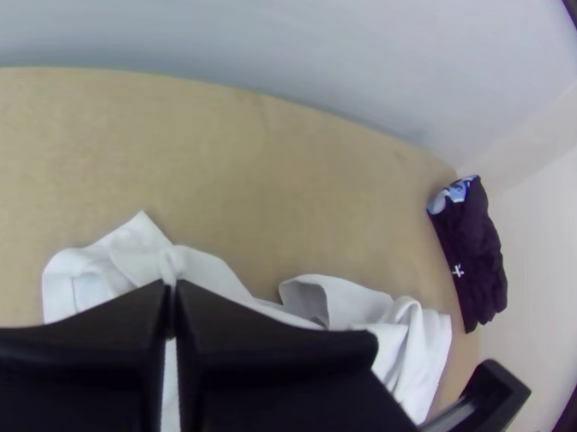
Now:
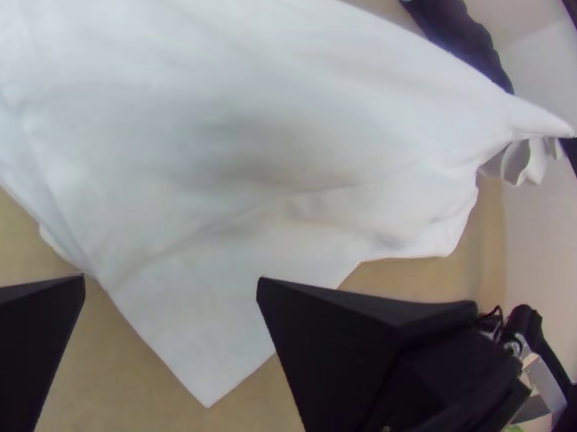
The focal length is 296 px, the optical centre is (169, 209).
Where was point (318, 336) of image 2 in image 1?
on the gripper
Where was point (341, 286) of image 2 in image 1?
out of view
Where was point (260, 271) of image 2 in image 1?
out of view
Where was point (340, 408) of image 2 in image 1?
on the gripper
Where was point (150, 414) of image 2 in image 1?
out of view
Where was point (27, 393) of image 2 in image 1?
on the gripper
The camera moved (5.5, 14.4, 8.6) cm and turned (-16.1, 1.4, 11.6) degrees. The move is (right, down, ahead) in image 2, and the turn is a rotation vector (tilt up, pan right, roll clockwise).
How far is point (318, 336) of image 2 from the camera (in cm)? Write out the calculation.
Match in image 1: it moves with the camera, so can't triangulate
Depth by eye ~ 6.7 cm
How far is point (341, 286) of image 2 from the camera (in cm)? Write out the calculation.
Match in image 1: out of view, so can't triangulate
Depth by eye ~ 19.4 cm
